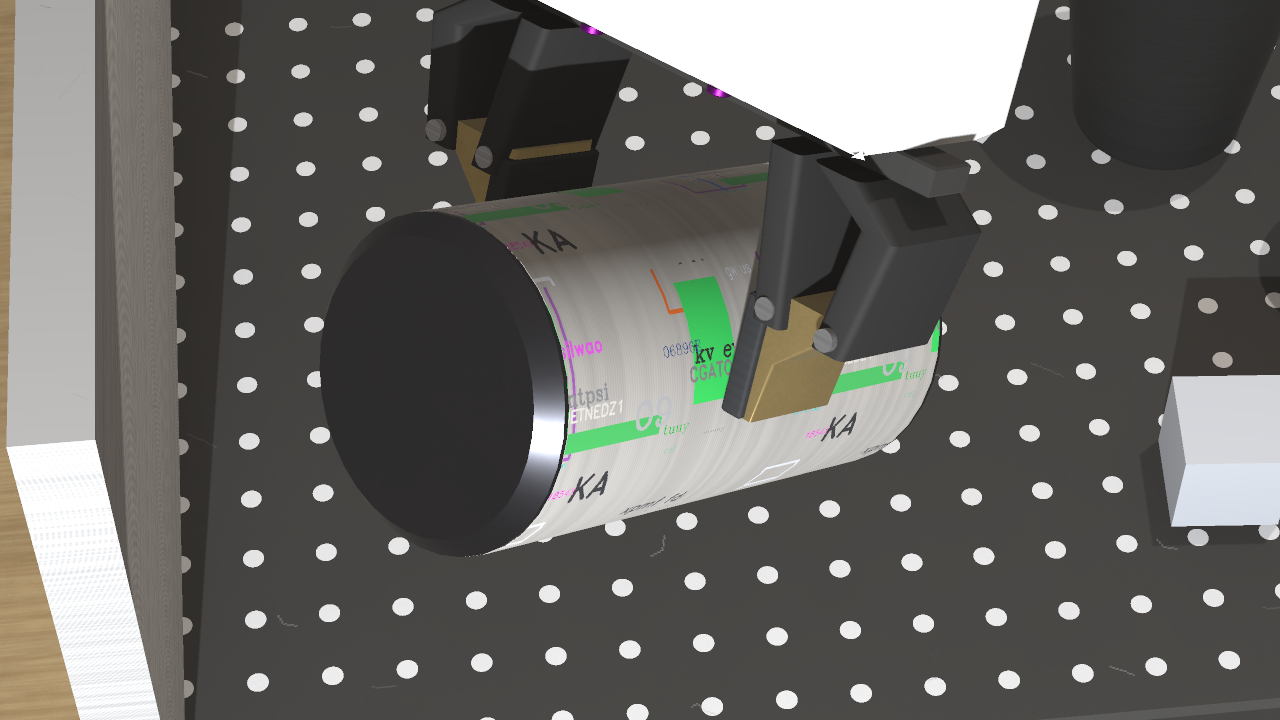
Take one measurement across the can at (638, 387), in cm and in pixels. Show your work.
Actual size: about 6.5 cm
Edge pixels: (588, 187), (668, 507)
Size in pixels = sqrt((668 - 588)^2 + (507 - 187)^2) = 330 px
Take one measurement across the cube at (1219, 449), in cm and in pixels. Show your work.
Actual size: about 4.4 cm
Edge pixels: (1219, 376), (1219, 525)
Size in pixels = 525 - 376 = 149 px
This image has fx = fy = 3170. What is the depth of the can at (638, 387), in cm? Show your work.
Distance = focal length * actual size / size in pixels = 3170 * 6.5 / 330 = 62.4 cm
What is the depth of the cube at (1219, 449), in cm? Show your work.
Distance = focal length * actual size / size in pixels = 3170 * 4.4 / 149 = 93.6 cm
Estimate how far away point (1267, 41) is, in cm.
96.4
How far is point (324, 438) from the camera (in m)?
0.945
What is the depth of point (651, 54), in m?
0.603
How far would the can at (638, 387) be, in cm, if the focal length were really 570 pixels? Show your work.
Distance = focal length * actual size / size in pixels = 570 * 6.5 / 330 = 11.2 cm
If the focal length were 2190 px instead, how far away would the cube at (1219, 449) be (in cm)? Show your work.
Distance = focal length * actual size / size in pixels = 2190 * 4.4 / 149 = 64.7 cm
